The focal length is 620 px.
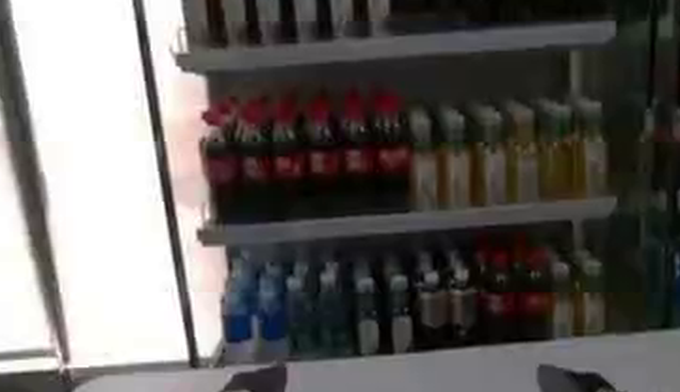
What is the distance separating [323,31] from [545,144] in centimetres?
52.2

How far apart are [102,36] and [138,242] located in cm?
63.5

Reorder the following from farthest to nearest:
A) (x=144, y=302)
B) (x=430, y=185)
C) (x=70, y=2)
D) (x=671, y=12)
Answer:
(x=144, y=302) > (x=70, y=2) > (x=430, y=185) > (x=671, y=12)

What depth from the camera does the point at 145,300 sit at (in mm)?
2078

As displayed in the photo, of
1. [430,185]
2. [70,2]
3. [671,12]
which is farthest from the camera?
[70,2]

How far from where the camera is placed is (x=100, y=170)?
1.98 metres

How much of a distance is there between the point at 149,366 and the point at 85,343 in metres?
0.23

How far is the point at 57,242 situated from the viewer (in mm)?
2041

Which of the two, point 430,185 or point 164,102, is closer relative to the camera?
point 430,185

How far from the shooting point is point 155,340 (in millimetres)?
2109

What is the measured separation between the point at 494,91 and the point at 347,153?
51.9cm

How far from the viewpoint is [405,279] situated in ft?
4.49

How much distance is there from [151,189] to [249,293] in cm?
73.6

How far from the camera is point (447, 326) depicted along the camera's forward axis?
1.37 metres

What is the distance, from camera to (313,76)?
1571 millimetres

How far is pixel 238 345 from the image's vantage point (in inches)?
53.95

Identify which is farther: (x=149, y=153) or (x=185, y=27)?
(x=149, y=153)

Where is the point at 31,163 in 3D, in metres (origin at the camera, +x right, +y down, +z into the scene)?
(-0.939, -0.098, 1.953)

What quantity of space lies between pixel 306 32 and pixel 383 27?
157 mm

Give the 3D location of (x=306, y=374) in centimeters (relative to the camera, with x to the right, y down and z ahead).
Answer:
(-3.0, 16.0, 55.4)

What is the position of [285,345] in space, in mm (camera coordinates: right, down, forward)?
(-120, 332, 1373)

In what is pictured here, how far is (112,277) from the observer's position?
81.19 inches

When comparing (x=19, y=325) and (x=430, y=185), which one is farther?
(x=19, y=325)
